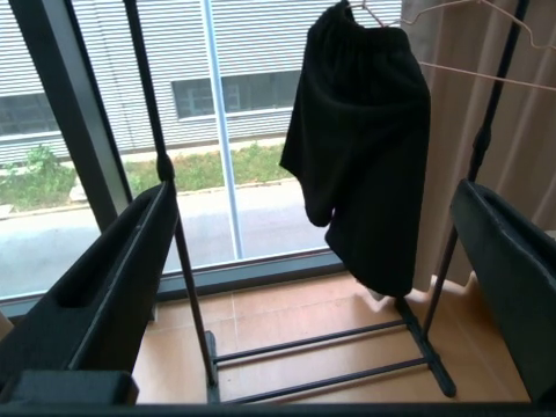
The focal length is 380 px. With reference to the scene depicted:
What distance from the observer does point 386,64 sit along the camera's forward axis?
0.663 metres

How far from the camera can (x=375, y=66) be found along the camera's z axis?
0.670 metres

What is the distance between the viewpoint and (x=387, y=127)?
706mm

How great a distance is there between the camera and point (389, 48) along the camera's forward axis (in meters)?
0.660

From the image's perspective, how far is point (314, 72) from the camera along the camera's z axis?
0.776 m

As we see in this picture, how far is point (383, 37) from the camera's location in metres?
0.650

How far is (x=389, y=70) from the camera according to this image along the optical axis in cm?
66.2

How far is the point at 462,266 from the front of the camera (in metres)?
1.453
